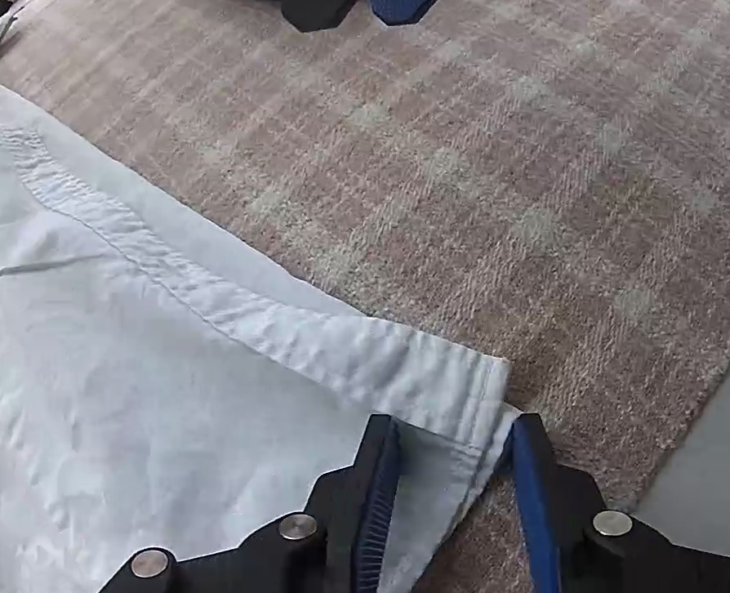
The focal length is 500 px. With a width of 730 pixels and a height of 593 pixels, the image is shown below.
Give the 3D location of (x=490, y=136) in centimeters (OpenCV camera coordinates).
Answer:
(4.3, -5.6, 16.6)

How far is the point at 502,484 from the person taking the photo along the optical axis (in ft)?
0.395

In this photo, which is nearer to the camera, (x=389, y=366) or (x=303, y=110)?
(x=389, y=366)

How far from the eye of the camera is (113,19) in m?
0.275

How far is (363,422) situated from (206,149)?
0.129 meters

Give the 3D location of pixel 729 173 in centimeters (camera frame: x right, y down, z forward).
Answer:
(12.8, -4.5, 14.1)

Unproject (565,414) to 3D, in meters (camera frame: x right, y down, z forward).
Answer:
(0.053, 0.032, 0.124)

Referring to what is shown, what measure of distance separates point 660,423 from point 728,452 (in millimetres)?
24

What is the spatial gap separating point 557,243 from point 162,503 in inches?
5.50

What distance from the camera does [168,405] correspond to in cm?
13.9

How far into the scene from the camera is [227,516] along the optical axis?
0.122 metres

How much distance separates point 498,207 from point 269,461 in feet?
0.337

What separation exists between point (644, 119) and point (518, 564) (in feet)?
0.518

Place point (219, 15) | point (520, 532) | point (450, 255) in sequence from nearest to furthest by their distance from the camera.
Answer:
point (520, 532), point (450, 255), point (219, 15)

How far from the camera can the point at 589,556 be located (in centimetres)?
6.8

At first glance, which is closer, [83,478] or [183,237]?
[83,478]

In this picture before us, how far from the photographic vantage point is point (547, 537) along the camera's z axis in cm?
7.4

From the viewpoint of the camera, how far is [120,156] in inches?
8.06

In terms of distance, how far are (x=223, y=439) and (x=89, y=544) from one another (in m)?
0.058

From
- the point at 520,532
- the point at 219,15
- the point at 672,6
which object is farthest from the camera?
the point at 219,15

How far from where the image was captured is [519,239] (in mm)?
147

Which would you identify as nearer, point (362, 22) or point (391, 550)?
point (391, 550)

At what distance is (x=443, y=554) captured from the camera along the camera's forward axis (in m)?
0.116
